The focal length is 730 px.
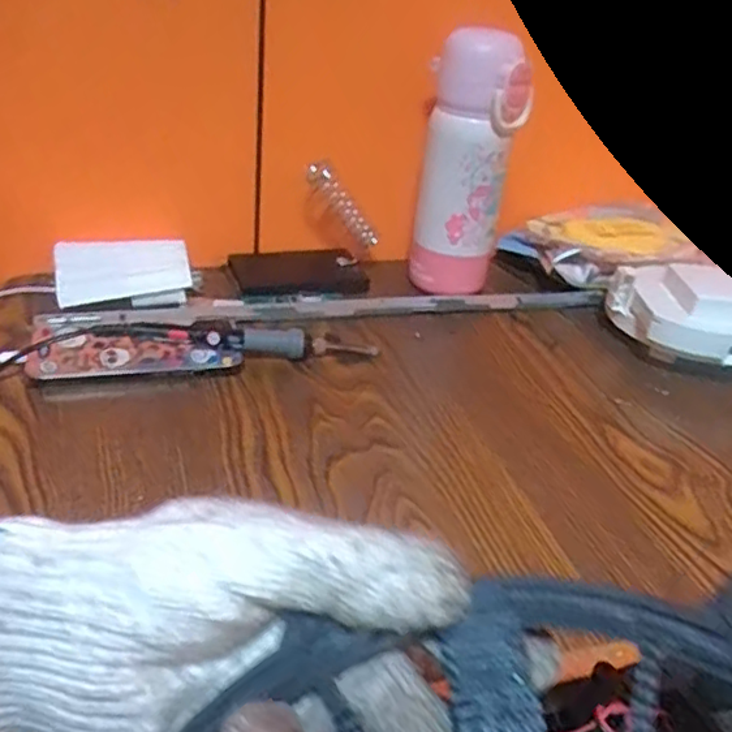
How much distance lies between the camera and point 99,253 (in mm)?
565

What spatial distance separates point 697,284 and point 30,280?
52.5 centimetres

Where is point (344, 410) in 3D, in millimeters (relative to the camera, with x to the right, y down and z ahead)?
(-14, 30, 490)

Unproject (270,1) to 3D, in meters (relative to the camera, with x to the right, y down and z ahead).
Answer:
(-0.069, -0.261, 0.523)

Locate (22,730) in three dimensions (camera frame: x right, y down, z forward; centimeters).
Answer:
(-9.6, 10.2, 20.4)

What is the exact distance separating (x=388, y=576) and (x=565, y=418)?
1.096 feet

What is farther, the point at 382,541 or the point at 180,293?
the point at 180,293

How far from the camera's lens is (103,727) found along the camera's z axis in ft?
0.65

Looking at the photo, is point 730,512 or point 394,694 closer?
point 394,694

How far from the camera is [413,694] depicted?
20.1 cm

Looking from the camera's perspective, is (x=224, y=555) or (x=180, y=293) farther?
(x=180, y=293)

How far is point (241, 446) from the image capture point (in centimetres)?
44.7

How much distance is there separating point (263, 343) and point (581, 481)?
0.23 meters

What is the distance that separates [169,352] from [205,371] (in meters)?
0.03

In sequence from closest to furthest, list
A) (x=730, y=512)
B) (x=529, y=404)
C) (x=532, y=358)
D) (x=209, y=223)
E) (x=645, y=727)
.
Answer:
(x=645, y=727), (x=730, y=512), (x=529, y=404), (x=532, y=358), (x=209, y=223)

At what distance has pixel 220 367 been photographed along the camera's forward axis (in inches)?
20.04

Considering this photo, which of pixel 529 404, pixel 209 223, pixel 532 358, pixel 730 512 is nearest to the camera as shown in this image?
pixel 730 512

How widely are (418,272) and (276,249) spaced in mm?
133

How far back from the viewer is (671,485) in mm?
458

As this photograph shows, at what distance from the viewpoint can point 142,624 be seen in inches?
7.59

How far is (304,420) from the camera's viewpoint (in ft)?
1.57

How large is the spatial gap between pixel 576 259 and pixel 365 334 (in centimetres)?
20.9

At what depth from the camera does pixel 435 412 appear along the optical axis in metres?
0.50
